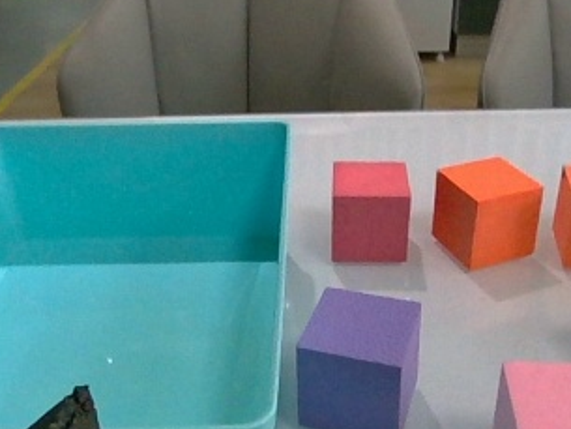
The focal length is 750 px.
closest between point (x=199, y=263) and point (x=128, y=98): point (x=199, y=263)
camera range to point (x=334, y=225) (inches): 22.4
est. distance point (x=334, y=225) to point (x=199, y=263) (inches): 4.4
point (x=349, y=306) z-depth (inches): 17.0
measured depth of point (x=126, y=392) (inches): 18.4
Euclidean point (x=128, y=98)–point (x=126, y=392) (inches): 24.8
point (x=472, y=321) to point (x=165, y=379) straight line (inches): 8.4
